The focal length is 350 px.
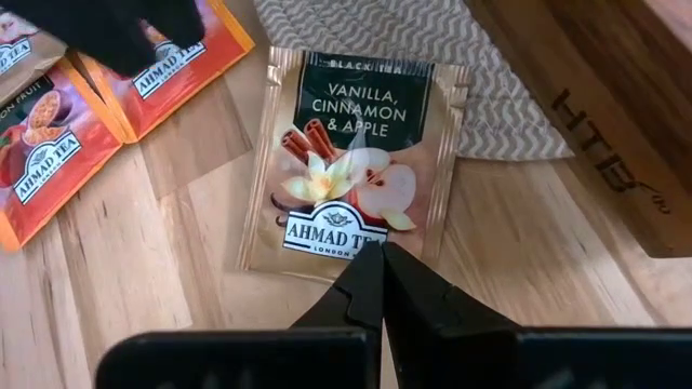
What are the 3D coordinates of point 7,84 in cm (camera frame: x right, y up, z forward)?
(-15.1, 4.8, 15.1)

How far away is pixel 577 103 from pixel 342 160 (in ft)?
0.221

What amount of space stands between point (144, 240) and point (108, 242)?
0.016 m

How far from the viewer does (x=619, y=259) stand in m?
0.102

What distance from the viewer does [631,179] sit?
86mm

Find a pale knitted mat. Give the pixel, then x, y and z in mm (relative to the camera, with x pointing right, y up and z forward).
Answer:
[492, 108], at (45, 28, 112)

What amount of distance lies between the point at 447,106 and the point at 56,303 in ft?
0.531

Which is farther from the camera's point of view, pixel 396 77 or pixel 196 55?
pixel 196 55

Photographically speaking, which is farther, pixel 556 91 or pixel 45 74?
pixel 45 74

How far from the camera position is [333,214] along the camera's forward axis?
4.40 inches

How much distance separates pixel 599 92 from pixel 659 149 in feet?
0.062

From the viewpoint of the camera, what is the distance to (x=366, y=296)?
6.9cm

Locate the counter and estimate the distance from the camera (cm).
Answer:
(129, 282), 13.0 cm

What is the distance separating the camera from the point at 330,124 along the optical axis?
11.2 centimetres

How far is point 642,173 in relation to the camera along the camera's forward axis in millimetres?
81

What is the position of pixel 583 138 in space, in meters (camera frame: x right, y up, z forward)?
(0.065, 0.016, 0.097)

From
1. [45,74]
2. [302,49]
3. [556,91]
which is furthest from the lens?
[45,74]

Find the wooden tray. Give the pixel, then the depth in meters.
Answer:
(606, 119), 0.086 meters

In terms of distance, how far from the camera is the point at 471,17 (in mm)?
118

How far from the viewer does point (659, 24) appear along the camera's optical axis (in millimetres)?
62
